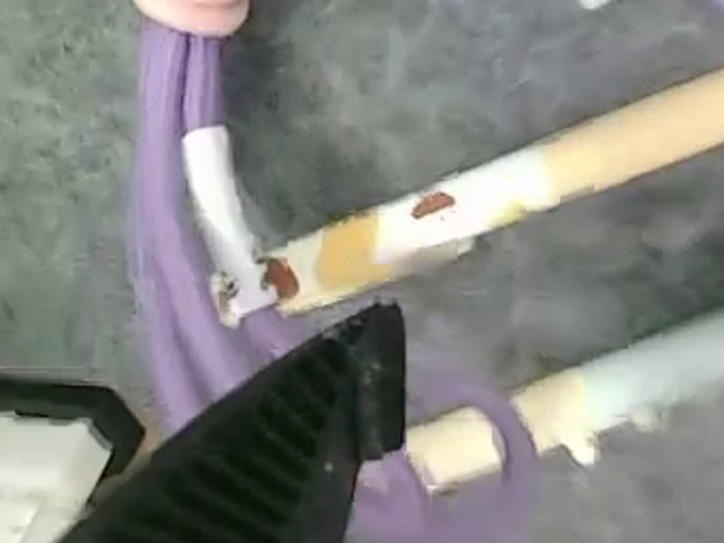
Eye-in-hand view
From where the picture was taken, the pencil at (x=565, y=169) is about 15.6cm away.
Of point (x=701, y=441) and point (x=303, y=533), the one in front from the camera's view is point (x=303, y=533).
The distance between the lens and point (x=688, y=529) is 20.1cm.
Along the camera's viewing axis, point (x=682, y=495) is 19.6cm out.
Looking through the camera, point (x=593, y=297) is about 17.6cm away.
